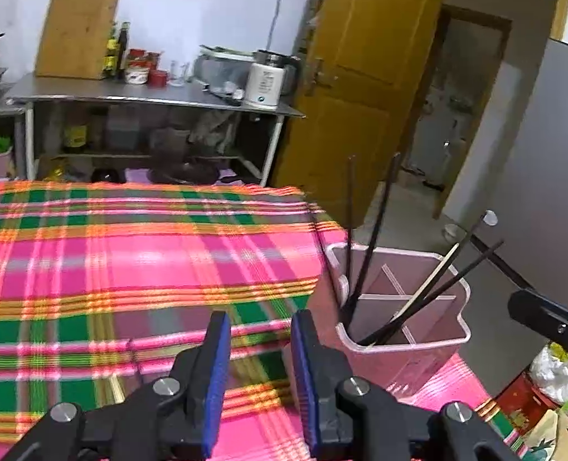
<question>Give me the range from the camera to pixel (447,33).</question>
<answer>The picture puts pixel (447,33) at a depth of 9.4 ft.</answer>
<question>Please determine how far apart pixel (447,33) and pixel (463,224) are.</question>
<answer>Pixel (447,33) and pixel (463,224) sit about 6.5 ft from each other.</answer>
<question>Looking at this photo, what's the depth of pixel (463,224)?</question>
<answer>In this image, the depth of pixel (463,224) is roughly 9.1 ft.</answer>
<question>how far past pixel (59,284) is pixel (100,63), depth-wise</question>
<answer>The extra depth of pixel (100,63) over pixel (59,284) is 2.8 ft.</answer>
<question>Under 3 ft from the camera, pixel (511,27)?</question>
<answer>No</answer>
